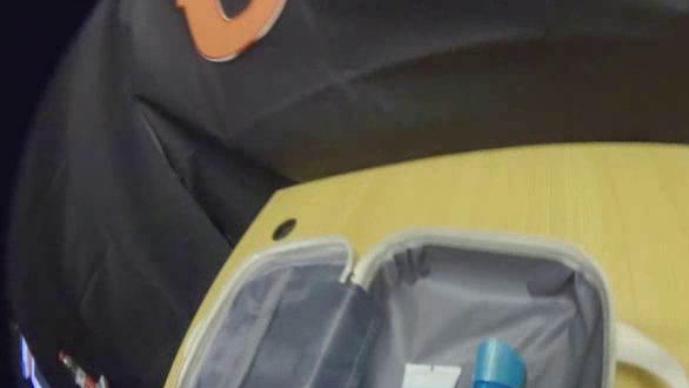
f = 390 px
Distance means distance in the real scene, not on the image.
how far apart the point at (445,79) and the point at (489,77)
That's roughly 7.0 centimetres.

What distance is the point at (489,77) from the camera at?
About 56.8 centimetres from the camera.

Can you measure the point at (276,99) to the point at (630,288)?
Straight line: 56.3 centimetres.

